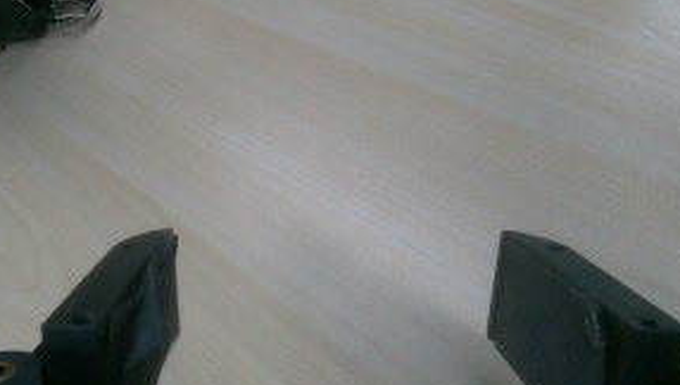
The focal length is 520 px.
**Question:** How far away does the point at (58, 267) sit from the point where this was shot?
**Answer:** 17.1 centimeters

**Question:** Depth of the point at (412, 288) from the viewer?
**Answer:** 14.2 centimeters

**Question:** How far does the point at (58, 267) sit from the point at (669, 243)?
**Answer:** 18.3 centimeters

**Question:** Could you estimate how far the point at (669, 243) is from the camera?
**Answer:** 13.4 centimeters

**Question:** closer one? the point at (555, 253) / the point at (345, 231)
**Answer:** the point at (555, 253)

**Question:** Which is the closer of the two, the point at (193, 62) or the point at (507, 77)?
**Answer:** the point at (507, 77)

